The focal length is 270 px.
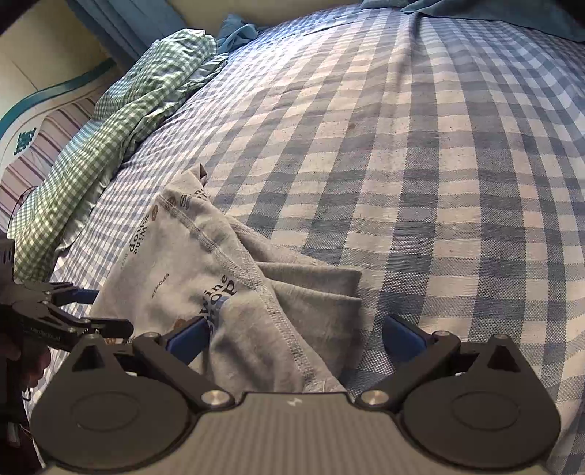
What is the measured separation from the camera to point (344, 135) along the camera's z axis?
0.810ft

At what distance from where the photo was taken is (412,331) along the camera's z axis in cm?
10.3

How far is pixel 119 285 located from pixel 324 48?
0.54 metres

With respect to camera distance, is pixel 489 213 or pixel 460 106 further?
pixel 460 106

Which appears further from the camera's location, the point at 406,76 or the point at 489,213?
the point at 406,76

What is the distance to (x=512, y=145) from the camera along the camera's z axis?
0.520ft

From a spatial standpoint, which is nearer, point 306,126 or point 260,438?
point 260,438

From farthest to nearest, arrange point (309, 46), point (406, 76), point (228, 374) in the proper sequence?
point (309, 46) > point (406, 76) > point (228, 374)

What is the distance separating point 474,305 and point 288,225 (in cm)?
14.7

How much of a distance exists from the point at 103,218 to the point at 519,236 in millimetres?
639

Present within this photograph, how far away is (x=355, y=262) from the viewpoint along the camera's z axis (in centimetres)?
17.5

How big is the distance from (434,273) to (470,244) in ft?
0.10

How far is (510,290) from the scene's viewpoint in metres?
0.12

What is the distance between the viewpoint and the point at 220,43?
78.6cm

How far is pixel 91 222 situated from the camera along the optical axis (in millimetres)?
491

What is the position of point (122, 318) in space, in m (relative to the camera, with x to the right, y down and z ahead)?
(-0.172, 0.063, 0.226)

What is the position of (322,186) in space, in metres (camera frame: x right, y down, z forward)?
(0.022, -0.058, 0.223)

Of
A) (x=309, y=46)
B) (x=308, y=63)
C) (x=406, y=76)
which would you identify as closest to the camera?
(x=406, y=76)

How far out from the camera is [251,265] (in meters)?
0.16

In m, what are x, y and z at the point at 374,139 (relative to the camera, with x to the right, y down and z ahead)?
(0.072, -0.105, 0.227)

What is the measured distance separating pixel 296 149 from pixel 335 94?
111 millimetres

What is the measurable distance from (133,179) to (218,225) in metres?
0.43

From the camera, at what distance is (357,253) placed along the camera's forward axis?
6.99 inches
